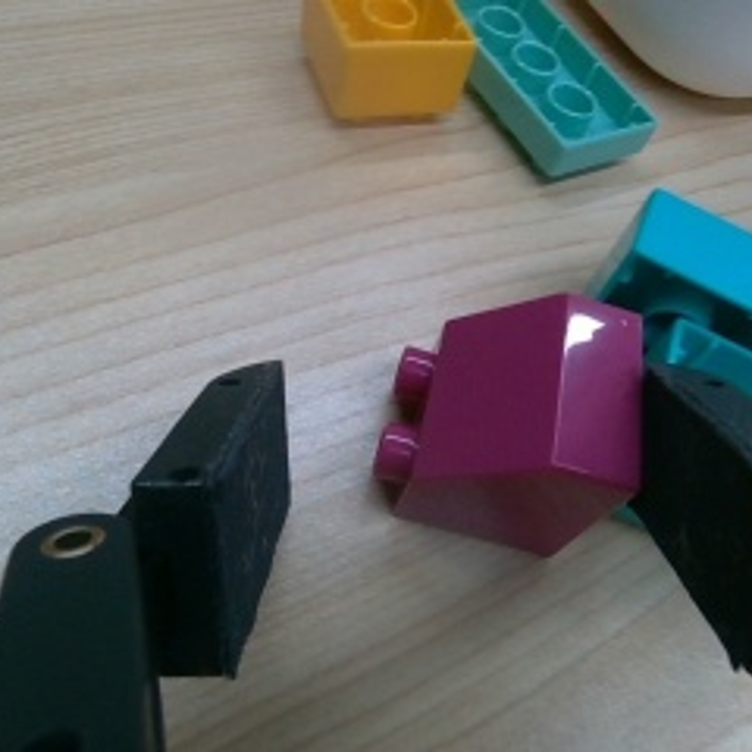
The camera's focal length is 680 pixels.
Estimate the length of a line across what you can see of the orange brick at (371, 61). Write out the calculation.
Real span: about 3.9 cm
Edge pixels: (308, 61), (471, 61)
Span in pixels = 471 - 308 = 163 px
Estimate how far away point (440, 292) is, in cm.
14.3
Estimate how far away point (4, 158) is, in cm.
13.7
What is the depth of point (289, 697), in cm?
9.9
